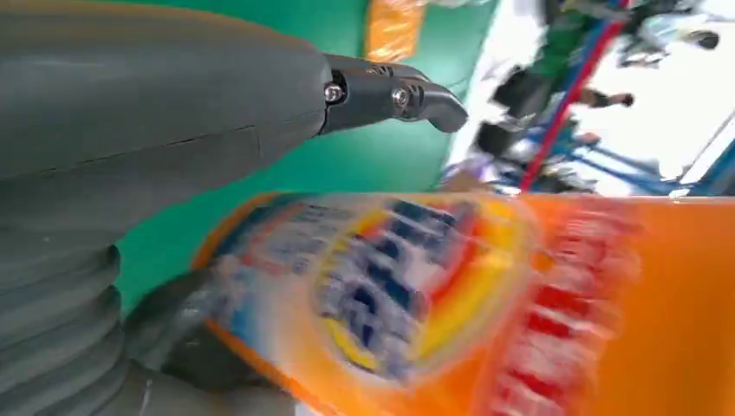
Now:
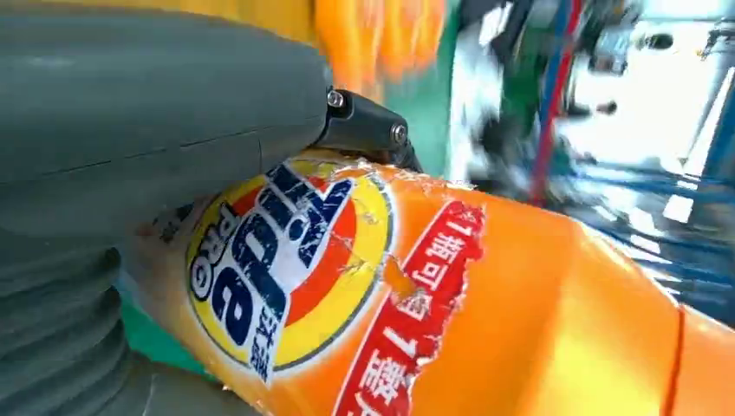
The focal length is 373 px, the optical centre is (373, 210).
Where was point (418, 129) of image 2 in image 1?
[451, 64]
